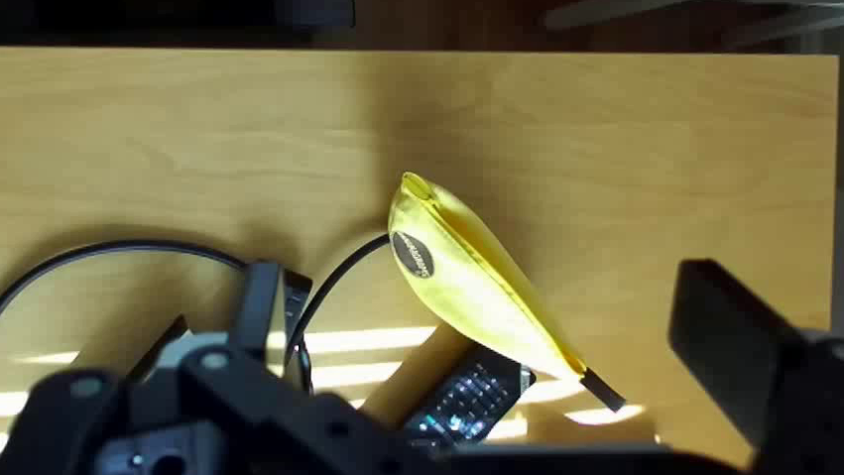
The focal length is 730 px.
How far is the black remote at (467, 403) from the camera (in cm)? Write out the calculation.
Actual size ≈ 5.7 cm
Edges: (443, 382), (493, 427)
Apparent size = √((493 - 443)² + (427 - 382)²) = 67 px
Distance from the camera = focal length × actual size / apparent size = 730 × 5.7 / 67 = 62.1 cm
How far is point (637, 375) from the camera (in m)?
0.649
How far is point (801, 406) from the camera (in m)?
0.093
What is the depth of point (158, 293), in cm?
53.8
